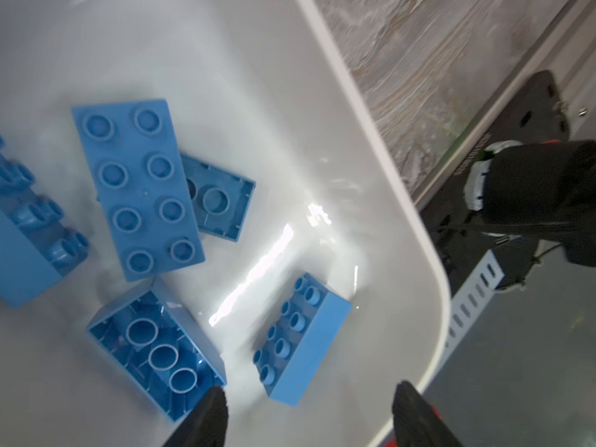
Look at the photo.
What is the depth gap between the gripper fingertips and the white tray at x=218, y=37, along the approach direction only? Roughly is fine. About 10 centimeters, forward only.
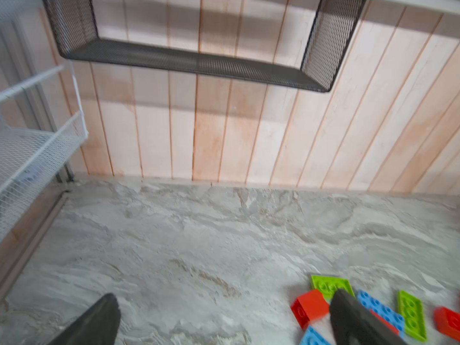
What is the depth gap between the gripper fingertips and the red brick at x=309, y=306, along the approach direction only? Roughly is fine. About 13 centimeters, forward only.
